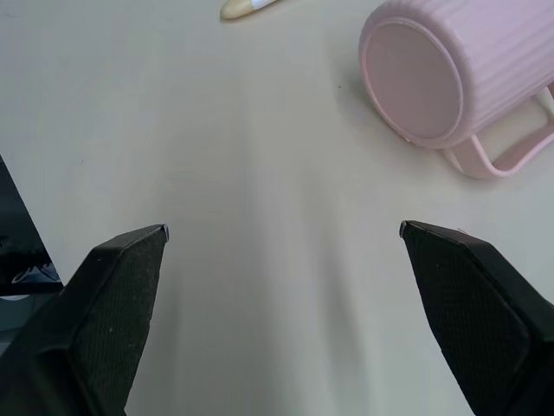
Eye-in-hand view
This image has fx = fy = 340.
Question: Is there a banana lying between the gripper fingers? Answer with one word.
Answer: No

Question: Is it the spot at (440, 281) or the spot at (390, 25) that's farther from the camera?
Answer: spot at (390, 25)

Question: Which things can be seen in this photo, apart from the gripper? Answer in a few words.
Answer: Pink ribbed mug, pale-tipped object, white tabletop

Question: How much distance separates the camera from the spot at (323, 346) in cm?
Answer: 16.6

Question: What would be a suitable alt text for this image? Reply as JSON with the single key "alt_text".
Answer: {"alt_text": "Two black gripper fingers above a white surface, with a pink ribbed mug lying on its side"}

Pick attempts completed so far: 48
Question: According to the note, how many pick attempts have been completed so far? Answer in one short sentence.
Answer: So far, 48 pick attempts have been completed.

Question: Which of the spot at (237, 257) and the spot at (127, 296) is the camera farther from?
Answer: spot at (237, 257)

Question: what depth is the table at (346, 199) at
[cm]
Answer: 19.8

